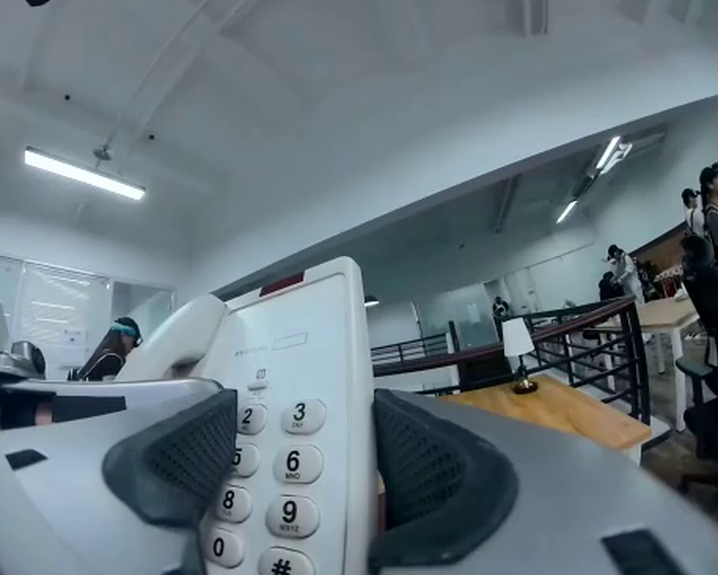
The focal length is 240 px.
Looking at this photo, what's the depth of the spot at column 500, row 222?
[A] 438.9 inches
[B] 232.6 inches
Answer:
[B] 232.6 inches
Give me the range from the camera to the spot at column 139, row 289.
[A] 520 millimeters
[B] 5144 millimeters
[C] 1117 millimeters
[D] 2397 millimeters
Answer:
[D] 2397 millimeters
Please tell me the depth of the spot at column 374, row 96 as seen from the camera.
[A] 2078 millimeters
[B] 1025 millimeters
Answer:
[A] 2078 millimeters
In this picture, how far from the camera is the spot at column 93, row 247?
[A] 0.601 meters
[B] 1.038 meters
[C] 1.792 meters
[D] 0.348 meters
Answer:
[C] 1.792 meters
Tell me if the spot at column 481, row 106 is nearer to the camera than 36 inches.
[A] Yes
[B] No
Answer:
[B] No
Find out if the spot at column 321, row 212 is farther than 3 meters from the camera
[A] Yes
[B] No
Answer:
[B] No
